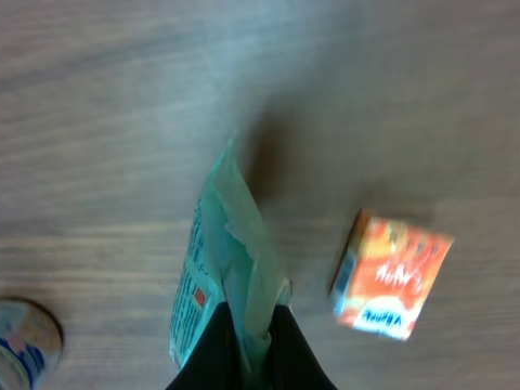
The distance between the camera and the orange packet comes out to 20.9 centimeters.
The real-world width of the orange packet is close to 5.5 centimeters.
